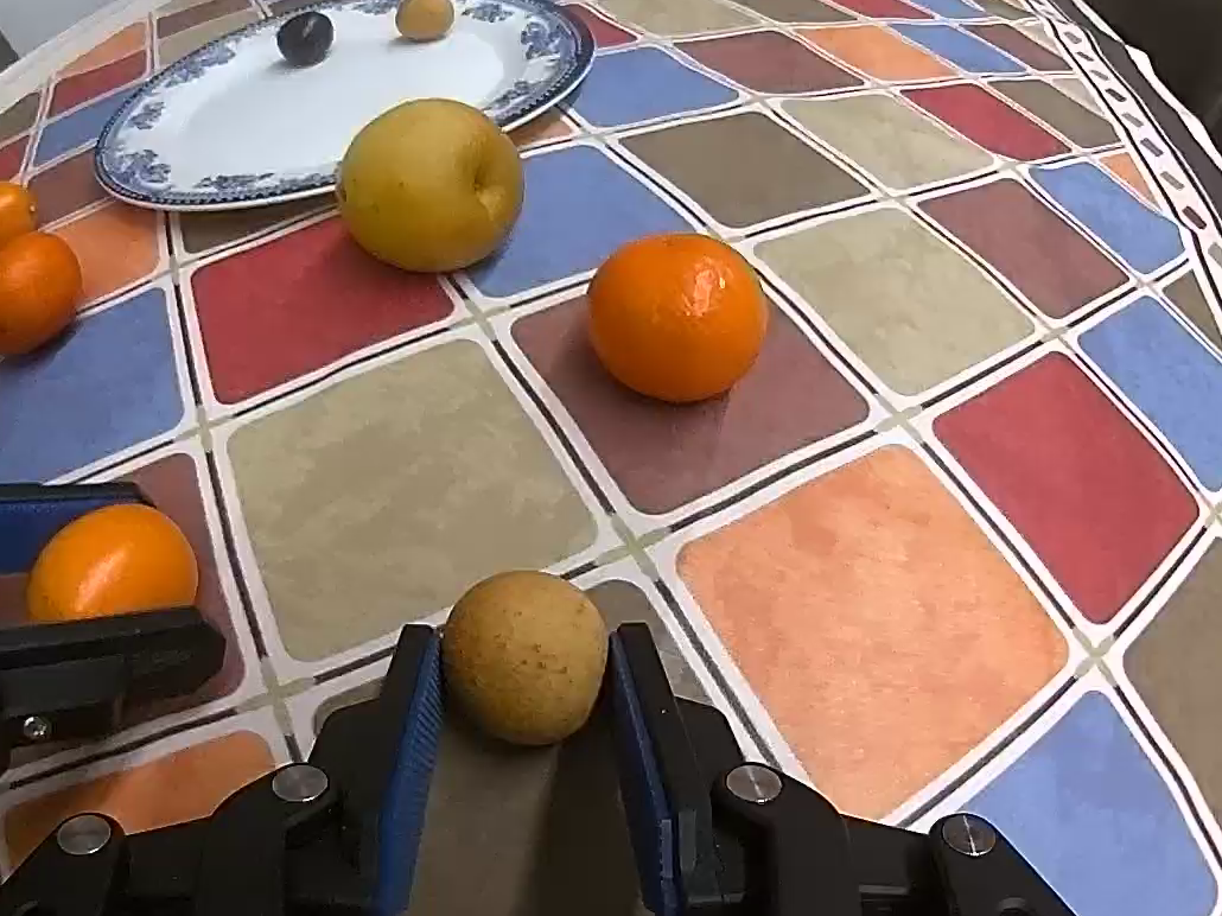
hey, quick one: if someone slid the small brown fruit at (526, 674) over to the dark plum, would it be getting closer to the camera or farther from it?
Farther.

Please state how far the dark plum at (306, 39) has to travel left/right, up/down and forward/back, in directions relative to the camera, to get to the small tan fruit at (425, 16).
Right by 57 mm, then up by 7 mm, then back by 2 mm.

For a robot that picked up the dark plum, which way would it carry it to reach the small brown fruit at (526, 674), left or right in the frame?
Right.

